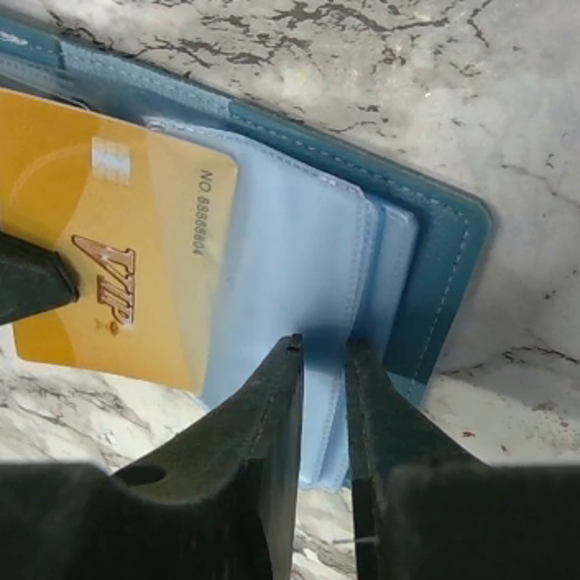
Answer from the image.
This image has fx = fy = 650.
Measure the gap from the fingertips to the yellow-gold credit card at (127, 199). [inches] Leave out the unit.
2.3
